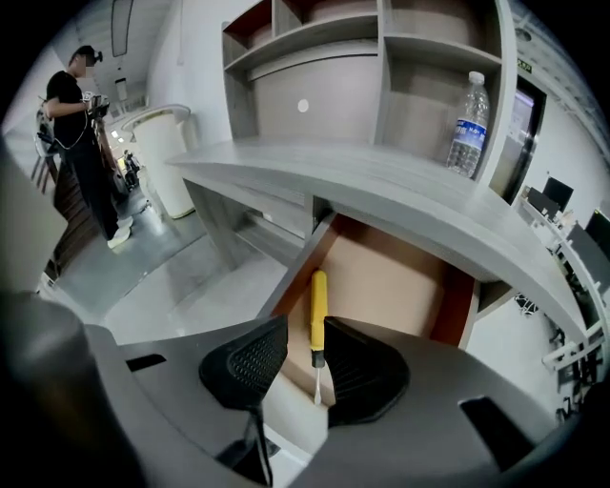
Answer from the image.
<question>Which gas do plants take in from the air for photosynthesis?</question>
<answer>Carbon dioxide</answer>
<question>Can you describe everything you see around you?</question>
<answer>Your black gripper is in front of a grey desk with an open drawer, and a yellow-handled screwdriver is between its fingers. A clear plastic bottle with a blue label stands on the desk beneath the shelves. A person in dark clothes stands on the left, and there are monitors on the right.</answer>
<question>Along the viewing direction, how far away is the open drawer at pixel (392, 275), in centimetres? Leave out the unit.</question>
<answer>16</answer>
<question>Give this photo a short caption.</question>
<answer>A robot gripper holds a yellow-handled screwdriver over an open desk drawer.</answer>
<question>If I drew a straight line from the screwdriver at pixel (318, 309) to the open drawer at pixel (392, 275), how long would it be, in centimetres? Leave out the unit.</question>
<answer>10</answer>
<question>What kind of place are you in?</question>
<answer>You are in an indoor room that looks like an office or lab, with a grey desk, shelves and monitors.</answer>
